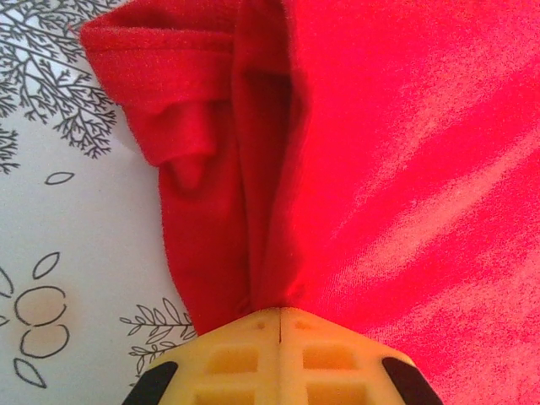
quick check: the red cloth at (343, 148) left or right of the tool tip
Reply in plain English.

The red cloth? right.

How far is the red cloth in front of your fingers, counting only the gripper's forward direction? Reply in plain English.

1.8 cm in the pointing direction.

Looking at the wrist feed, should the fingers be moved up or down to point at the red cloth? Reply in plain English.

That's a move up.

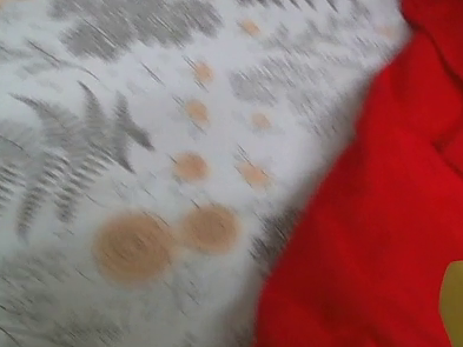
quick check: the red cloth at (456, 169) left or right of the tool tip
Reply in plain English.

The red cloth? right.

How far is the red cloth in front of your fingers, counting only the gripper's forward direction? Reply in plain English.

15.0 cm in the pointing direction.

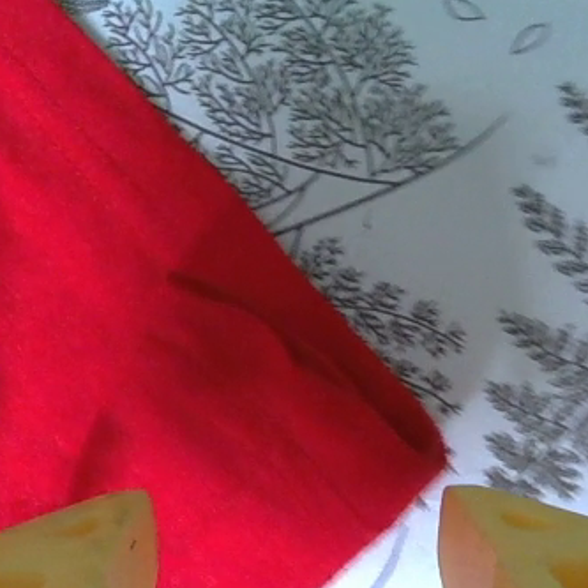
quick check: the red cloth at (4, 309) left or right of the tool tip
Reply in plain English.

The red cloth? left.

How far is the red cloth in front of your fingers, counting only the gripper's forward direction? Reply in plain English.

5.0 cm in the pointing direction.

